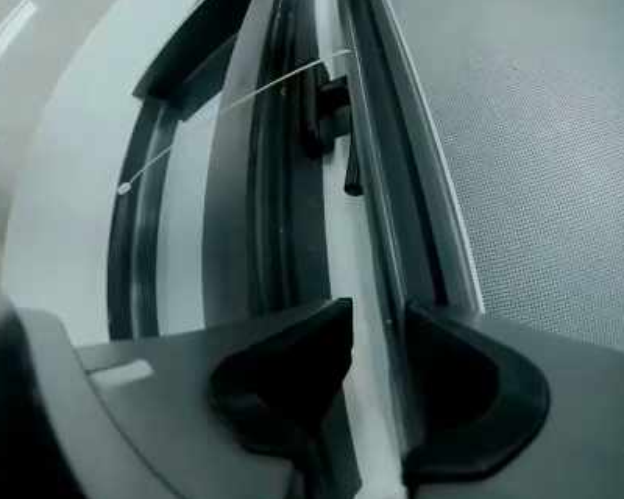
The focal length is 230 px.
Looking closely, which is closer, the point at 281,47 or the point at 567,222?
the point at 567,222

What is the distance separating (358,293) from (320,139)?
4.93 inches

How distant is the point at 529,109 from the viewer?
107 millimetres

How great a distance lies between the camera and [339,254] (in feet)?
0.617

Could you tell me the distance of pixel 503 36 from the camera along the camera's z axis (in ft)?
0.360

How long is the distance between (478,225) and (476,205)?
0.015 metres

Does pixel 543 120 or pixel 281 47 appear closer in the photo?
pixel 543 120

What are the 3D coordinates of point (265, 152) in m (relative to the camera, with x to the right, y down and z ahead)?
(-0.035, -0.067, 0.162)

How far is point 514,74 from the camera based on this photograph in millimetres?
110

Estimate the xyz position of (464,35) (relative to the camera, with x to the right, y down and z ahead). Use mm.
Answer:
(139, -206, 133)

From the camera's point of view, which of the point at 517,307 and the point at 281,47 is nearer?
the point at 517,307

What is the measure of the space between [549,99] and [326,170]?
200 millimetres

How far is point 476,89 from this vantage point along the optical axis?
13.2cm

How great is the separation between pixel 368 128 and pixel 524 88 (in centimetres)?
15.1

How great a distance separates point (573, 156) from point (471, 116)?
87 millimetres

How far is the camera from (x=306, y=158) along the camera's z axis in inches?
7.12

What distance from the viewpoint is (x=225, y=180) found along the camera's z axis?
187mm

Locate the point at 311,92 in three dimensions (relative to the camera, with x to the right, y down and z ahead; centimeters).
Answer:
(-0.7, -12.9, 17.1)

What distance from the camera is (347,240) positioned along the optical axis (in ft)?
0.611

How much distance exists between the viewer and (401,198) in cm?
10.5

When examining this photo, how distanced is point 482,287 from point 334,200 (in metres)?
0.131
